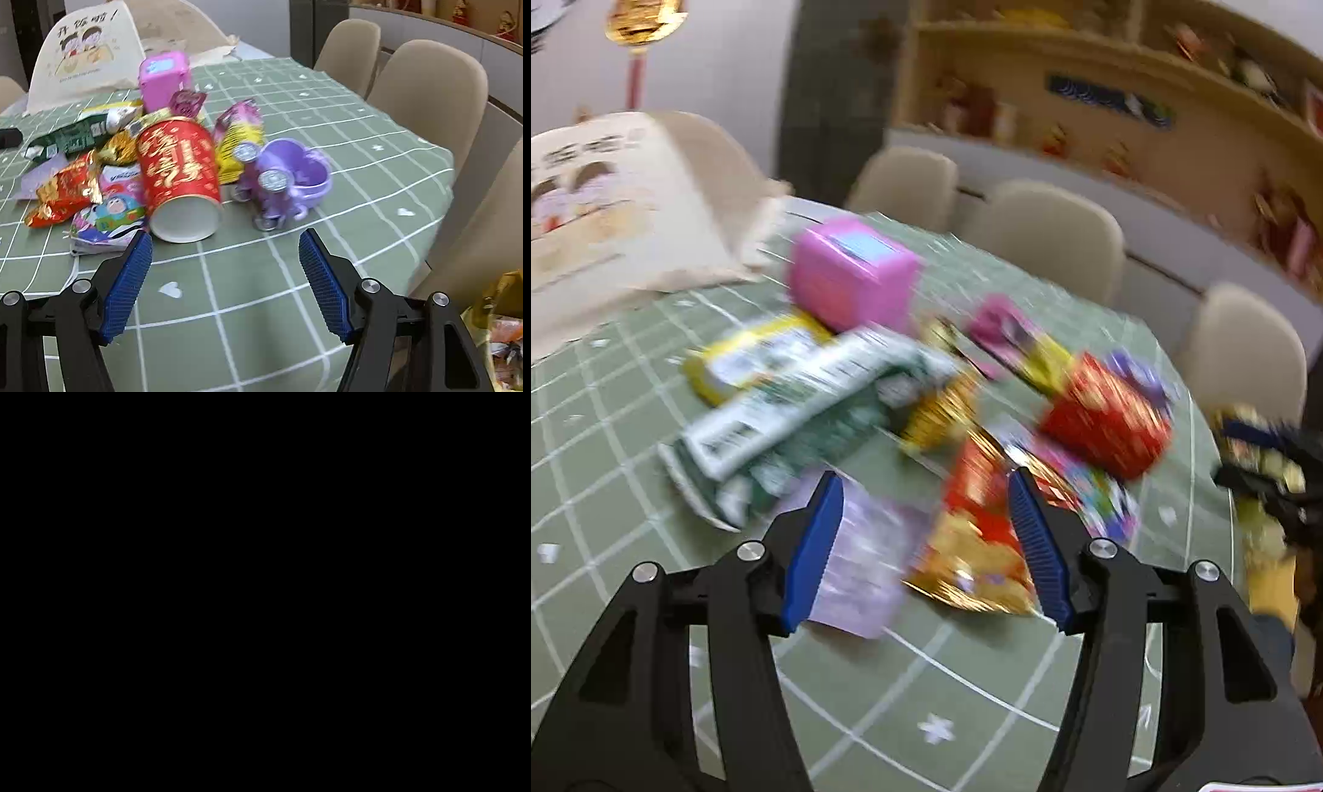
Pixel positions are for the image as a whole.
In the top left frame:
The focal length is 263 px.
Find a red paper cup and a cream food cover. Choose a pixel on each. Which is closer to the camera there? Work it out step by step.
Red paper cup: at (179, 171), depth ≈ 17.1 cm
Cream food cover: at (90, 53), depth ≈ 51.2 cm
Comparison: 17.1 < 51.2
Closer to the camera: red paper cup
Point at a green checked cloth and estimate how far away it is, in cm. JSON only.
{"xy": [225, 307], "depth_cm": 14.4}
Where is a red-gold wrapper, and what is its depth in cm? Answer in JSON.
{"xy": [64, 192], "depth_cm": 20.8}
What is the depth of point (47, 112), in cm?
48.4
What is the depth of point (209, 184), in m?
0.17
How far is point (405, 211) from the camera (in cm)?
19.0
